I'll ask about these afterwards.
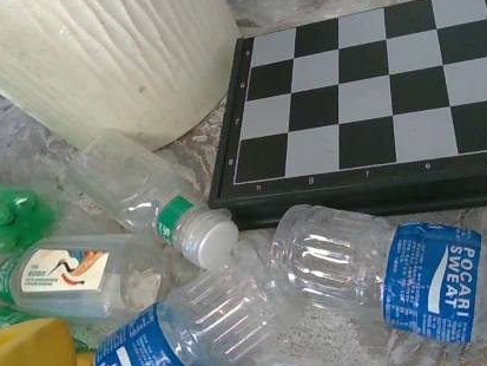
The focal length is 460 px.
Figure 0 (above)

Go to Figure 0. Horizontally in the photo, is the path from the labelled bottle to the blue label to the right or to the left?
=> Right
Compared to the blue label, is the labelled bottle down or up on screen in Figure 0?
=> Up
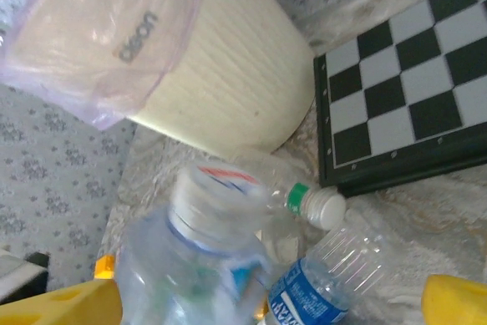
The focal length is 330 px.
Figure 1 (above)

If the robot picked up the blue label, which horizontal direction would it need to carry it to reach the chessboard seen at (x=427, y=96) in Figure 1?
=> Right
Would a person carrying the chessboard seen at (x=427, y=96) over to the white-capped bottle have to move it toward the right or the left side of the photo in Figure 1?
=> Left
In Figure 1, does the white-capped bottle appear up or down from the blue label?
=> Up
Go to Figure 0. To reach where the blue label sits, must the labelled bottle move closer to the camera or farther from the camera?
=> Closer
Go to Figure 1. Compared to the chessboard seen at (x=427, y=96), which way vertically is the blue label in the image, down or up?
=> Down
